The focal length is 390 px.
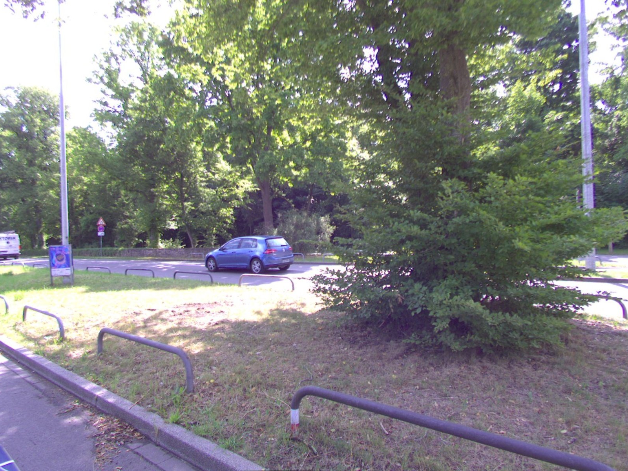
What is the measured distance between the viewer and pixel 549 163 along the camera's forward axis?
15.7 feet

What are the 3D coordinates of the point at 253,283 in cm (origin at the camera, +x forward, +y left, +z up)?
(1259, 198, -152)

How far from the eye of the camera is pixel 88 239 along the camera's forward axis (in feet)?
146

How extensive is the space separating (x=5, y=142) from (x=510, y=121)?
2288 inches

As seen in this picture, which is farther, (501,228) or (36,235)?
(36,235)

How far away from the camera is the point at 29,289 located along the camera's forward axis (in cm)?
1063

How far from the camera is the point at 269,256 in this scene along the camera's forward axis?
560 inches

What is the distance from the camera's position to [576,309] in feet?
15.2

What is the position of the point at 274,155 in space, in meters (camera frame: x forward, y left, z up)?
(24.48, 2.55, 4.89)

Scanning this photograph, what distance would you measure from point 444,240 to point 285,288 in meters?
6.64

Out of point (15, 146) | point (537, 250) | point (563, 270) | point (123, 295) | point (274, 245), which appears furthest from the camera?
point (15, 146)

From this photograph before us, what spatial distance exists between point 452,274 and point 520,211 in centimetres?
90

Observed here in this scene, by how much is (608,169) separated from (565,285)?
4.08 feet

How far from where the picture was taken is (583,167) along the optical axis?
15.2ft

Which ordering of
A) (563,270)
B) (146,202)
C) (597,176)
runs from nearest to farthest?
(563,270) < (597,176) < (146,202)

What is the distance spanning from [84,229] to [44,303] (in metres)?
38.1

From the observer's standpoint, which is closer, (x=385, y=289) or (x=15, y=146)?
(x=385, y=289)

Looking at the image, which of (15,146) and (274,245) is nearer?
(274,245)

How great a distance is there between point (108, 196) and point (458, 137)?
4246cm

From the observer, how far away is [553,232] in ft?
13.0

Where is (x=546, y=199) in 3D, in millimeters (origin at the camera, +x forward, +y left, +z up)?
(3890, -2191, 334)

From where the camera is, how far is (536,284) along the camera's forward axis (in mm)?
4230

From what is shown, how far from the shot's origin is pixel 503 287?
4.26 m
